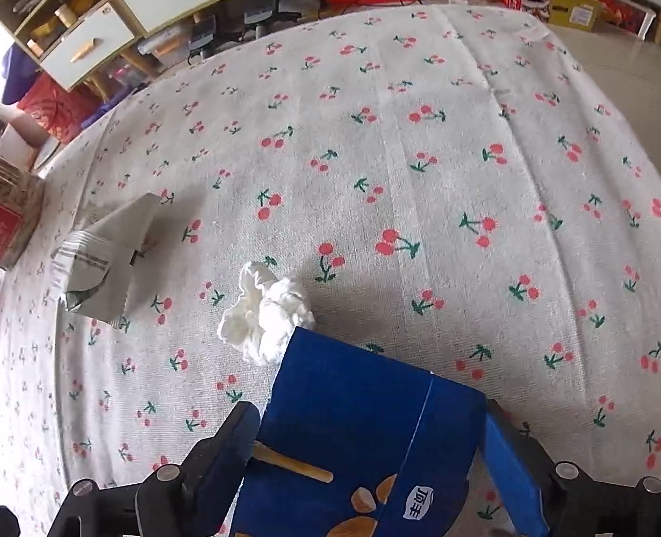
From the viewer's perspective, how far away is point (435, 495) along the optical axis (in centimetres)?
8.4

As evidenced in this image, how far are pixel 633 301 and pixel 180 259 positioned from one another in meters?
0.222

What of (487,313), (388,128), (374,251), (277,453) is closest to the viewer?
(277,453)

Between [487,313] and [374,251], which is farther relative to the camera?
[374,251]

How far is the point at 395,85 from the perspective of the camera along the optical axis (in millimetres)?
169

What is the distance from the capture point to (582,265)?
0.366 ft

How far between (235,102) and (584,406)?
10.05 inches

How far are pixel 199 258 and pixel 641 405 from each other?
0.221 metres

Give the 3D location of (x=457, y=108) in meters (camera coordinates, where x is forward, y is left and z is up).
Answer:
(0.153, -0.064, 0.088)

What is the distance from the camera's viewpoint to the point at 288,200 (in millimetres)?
157

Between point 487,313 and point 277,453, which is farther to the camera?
point 487,313

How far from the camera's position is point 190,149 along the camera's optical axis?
0.635ft

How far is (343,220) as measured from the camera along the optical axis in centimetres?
14.5

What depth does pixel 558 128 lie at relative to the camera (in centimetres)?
13.8

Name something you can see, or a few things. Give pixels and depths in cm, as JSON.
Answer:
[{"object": "blue snack box", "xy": [359, 472], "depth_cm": 8.8}, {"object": "silver wrapper", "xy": [108, 257], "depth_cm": 15.5}, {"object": "cherry-print tablecloth", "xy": [418, 166], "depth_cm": 14.6}, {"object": "crumpled white tissue", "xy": [266, 311], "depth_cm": 12.4}]

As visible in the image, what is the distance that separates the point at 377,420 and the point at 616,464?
0.107 meters

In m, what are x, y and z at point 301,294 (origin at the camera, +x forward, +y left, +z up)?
(0.121, 0.011, -0.010)

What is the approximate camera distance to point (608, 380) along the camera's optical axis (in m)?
0.093
